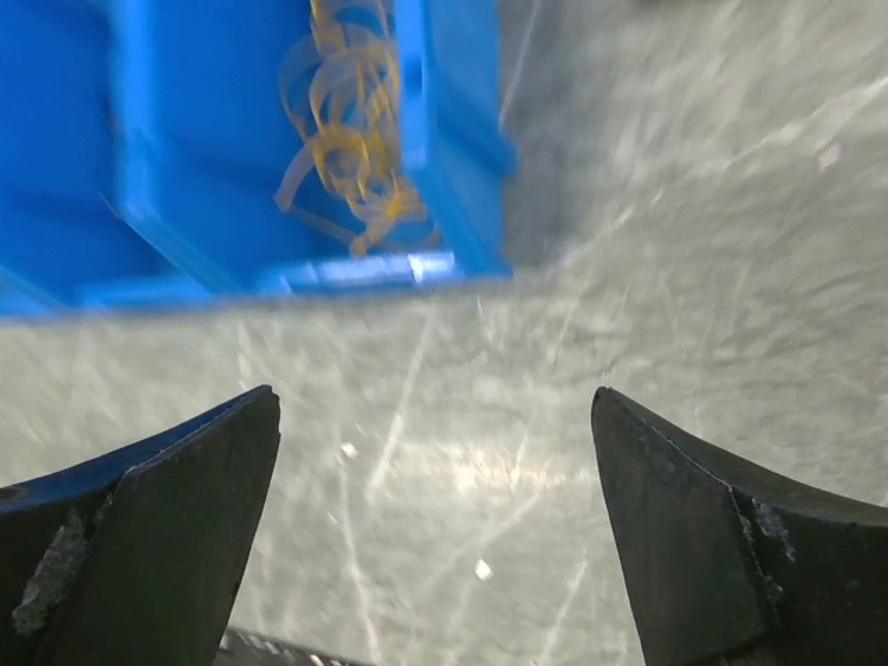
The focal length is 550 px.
How far are the gripper fingertips from the blue bin at pixel [149, 138] (centimeters)?
19.6 cm
